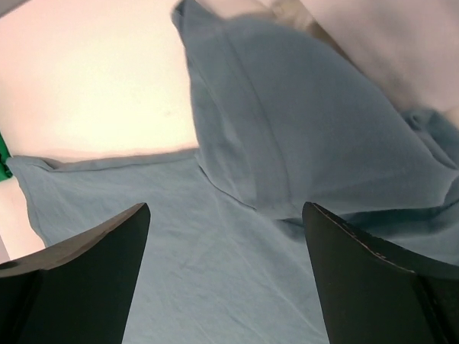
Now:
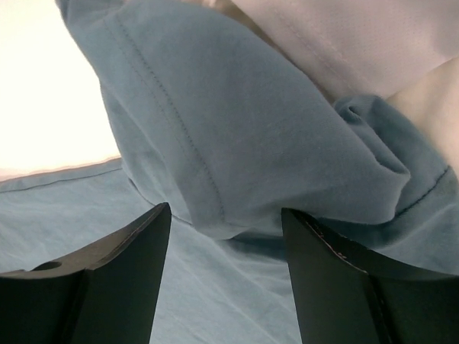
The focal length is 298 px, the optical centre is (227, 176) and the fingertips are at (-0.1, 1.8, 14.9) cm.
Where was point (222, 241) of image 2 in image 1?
[283, 223]
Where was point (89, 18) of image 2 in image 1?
[199, 31]
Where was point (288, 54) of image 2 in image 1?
[364, 71]
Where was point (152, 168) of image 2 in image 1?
[224, 158]
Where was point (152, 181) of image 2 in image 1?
[223, 169]
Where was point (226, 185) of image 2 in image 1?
[297, 173]
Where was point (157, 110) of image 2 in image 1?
[247, 109]
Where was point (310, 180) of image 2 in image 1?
[377, 170]
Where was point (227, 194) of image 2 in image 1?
[296, 181]
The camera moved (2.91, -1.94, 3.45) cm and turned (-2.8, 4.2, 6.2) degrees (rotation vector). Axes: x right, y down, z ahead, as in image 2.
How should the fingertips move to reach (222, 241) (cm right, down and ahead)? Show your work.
In image 1: (283, 223)
Lens distortion: small
Without the rotation = (283, 223) rotated by (2.8, -4.2, -6.2) degrees = (264, 203)
Parallax in x = 264 - 222 = 42 px
Pixels from centre = 264 - 227 = 37 px
Depth = (focal length * move right - pixels from centre * move ahead) / parallax = (298 * 2.91 - 37 * 3.45) / 42 = (867.18 - 127.65) / 42 = 739.53 / 42 = 17.6 cm
Right of the camera = (x - centre x) * depth / focal length = (222 - 227) * 17.6 / 298 = -0.3 cm
Down from the camera = (y - centre y) * depth / focal length = (241 - 176) * 17.6 / 298 = 3.8 cm
Offset = (right, down, depth) - fingertips = (-0.3, 3.8, 17.6) - (-0.1, 1.8, 14.9) = (-0.2, 2.0, 2.7) cm
Between the fingers? no
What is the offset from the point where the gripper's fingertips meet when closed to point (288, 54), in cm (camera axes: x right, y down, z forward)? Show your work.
In image 1: (364, 71)
Lens distortion: small
Without the rotation = (364, 71) rotated by (2.8, -4.2, -6.2) degrees = (328, 45)
Parallax in x = 328 - 288 = 40 px
Pixels from centre = 328 - 227 = 101 px
Depth = (focal length * move right - pixels from centre * move ahead) / parallax = (298 * 2.91 - 101 * 3.45) / 40 = (867.18 - 348.45) / 40 = 518.73 / 40 = 13.0 cm
Right of the camera = (x - centre x) * depth / focal length = (288 - 227) * 13.0 / 298 = 2.7 cm
Down from the camera = (y - centre y) * depth / focal length = (54 - 176) * 13.0 / 298 = -5.3 cm
Offset = (right, down, depth) - fingertips = (2.7, -5.3, 13.0) - (-0.1, 1.8, 14.9) = (2.8, -7.1, -1.9) cm
Between the fingers? no
